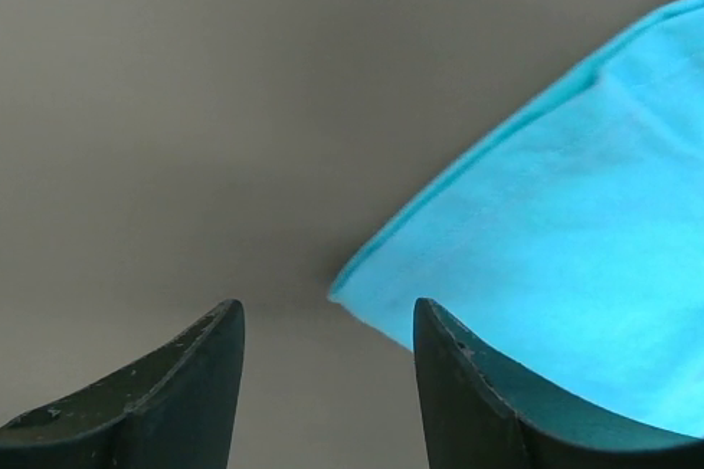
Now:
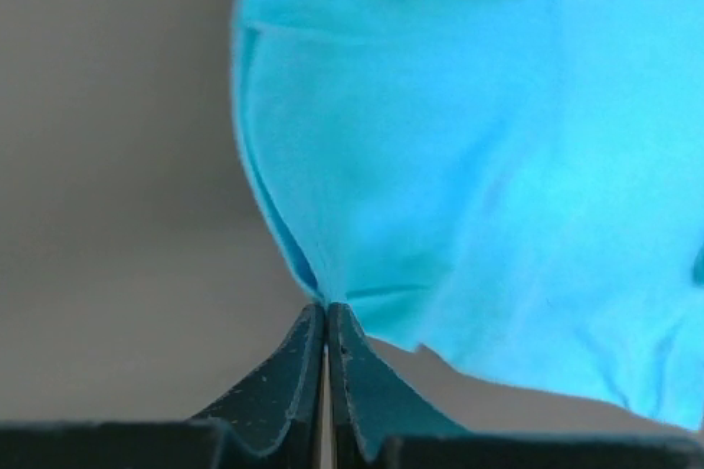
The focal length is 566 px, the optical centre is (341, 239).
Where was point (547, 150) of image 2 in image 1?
out of view
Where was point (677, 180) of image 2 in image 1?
out of view
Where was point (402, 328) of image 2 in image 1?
out of view
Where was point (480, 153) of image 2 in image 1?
out of view
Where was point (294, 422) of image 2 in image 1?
on the gripper
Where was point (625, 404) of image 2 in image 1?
out of view
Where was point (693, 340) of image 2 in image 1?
out of view
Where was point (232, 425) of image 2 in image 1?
on the gripper
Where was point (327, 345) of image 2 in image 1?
on the gripper
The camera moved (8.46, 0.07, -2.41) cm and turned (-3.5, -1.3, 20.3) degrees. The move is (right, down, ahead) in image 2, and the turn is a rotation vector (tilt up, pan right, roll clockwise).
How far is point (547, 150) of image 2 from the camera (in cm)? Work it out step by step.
In image 1: out of view, so can't triangulate
Depth: about 22.4 cm
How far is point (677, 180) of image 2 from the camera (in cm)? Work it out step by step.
In image 1: out of view, so can't triangulate
Depth: about 24.5 cm
